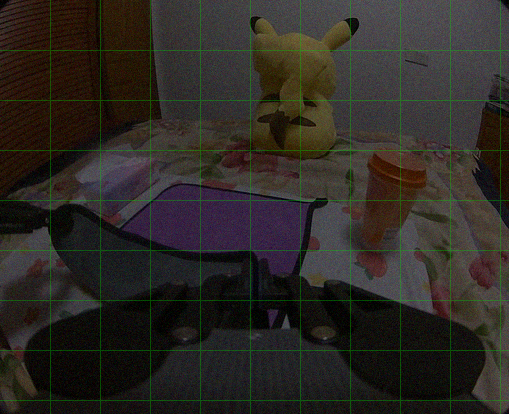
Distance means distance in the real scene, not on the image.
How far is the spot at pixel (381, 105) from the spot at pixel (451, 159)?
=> approx. 33.4 inches
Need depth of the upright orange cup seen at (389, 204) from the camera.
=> approx. 9.9 inches
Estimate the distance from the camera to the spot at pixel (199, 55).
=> approx. 57.1 inches
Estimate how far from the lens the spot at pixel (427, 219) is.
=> approx. 14.7 inches
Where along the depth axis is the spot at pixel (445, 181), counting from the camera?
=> approx. 20.2 inches
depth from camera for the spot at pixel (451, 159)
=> approx. 23.6 inches
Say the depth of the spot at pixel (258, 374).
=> approx. 1.6 inches
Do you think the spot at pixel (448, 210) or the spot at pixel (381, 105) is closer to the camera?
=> the spot at pixel (448, 210)
